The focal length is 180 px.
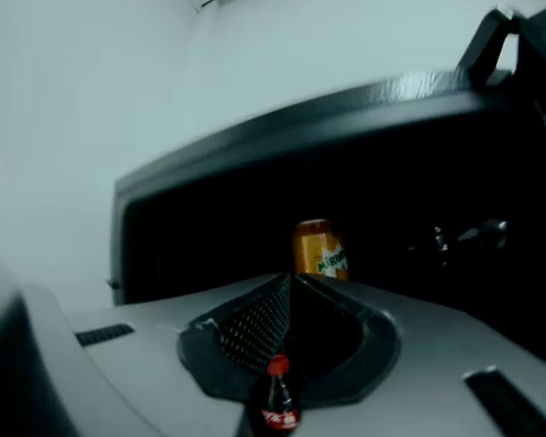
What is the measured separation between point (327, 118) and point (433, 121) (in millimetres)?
55

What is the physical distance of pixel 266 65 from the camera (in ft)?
1.740

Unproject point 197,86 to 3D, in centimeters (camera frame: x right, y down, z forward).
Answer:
(-35.3, -56.8, 63.9)

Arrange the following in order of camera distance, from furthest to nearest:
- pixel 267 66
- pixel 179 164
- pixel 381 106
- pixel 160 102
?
pixel 160 102 > pixel 267 66 > pixel 179 164 > pixel 381 106

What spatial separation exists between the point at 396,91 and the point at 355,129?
33 millimetres

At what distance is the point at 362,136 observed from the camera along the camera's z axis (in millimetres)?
74

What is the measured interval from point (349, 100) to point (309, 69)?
591 mm

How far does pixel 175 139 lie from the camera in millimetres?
632

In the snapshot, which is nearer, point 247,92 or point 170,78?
point 247,92

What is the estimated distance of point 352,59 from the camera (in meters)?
0.407

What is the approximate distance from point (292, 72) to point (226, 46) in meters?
0.490

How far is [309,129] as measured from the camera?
3.28 inches

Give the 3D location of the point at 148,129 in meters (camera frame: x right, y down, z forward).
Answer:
(-0.496, -0.324, 0.573)

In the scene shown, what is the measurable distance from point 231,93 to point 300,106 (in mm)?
664

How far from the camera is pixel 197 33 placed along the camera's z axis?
0.697m

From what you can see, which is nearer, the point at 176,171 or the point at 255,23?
the point at 176,171

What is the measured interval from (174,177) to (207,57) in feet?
3.204

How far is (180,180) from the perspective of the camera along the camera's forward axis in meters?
0.120

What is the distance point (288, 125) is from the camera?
88 mm

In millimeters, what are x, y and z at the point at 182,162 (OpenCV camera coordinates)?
(-67, -39, 120)

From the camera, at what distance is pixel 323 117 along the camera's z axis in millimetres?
80

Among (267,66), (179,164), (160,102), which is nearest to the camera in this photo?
(179,164)

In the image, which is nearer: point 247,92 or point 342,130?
point 342,130
